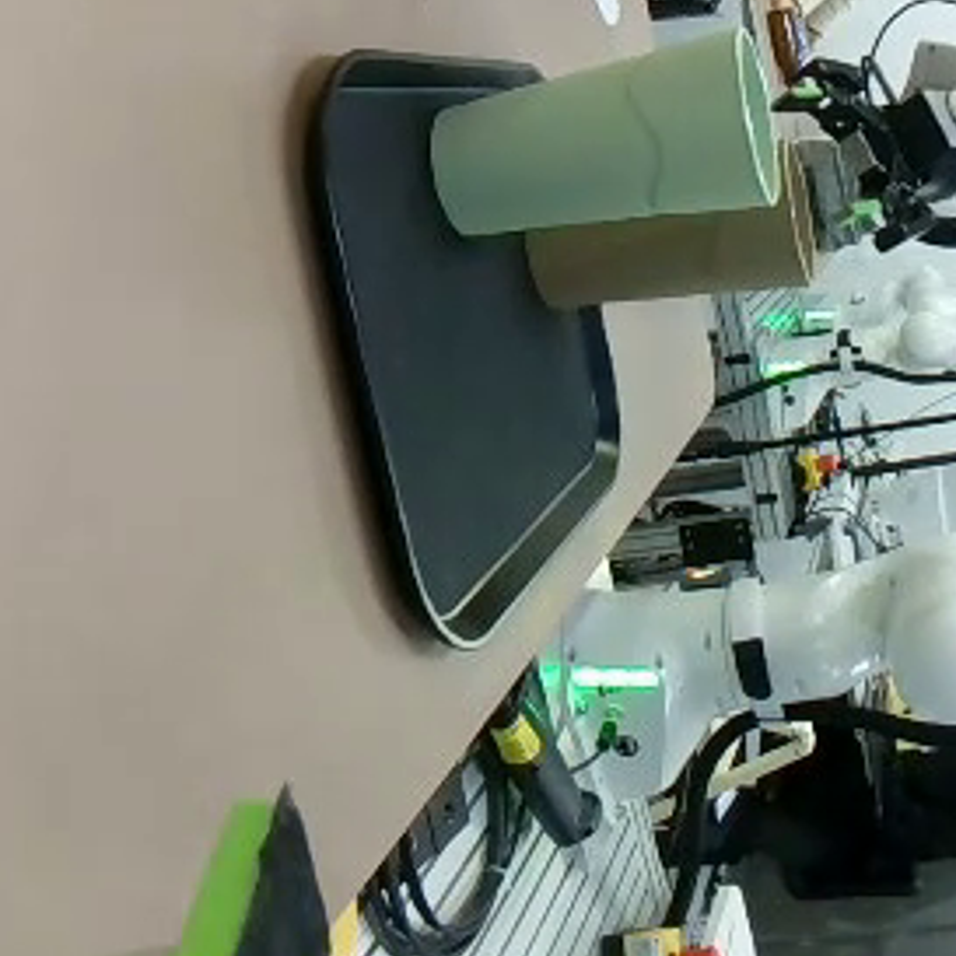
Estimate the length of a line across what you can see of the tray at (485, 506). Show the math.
Real size ≈ 26.9 cm
Edges: (408, 58), (527, 591)
Size in pixels = √((527 − 408)² + (591 − 58)²) = 546 px
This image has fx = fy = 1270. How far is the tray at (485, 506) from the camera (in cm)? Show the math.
Distance from the camera = focal length × real size / size in pixels = 1270 × 26.9 / 546 = 62.6 cm
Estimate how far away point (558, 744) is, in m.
0.933
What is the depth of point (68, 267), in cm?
32.9
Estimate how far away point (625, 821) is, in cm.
117.3
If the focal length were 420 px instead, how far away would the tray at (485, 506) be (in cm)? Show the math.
Distance from the camera = focal length × real size / size in pixels = 420 × 26.9 / 546 = 20.7 cm
